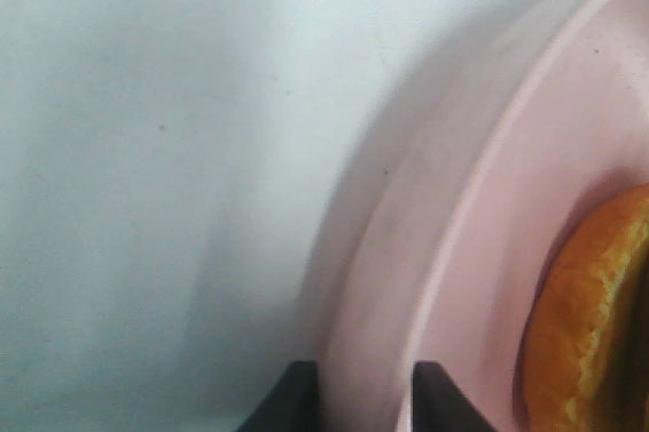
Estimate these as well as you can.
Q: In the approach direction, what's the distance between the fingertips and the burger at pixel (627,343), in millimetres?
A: 36
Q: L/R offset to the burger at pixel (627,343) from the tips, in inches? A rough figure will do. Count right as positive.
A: +3
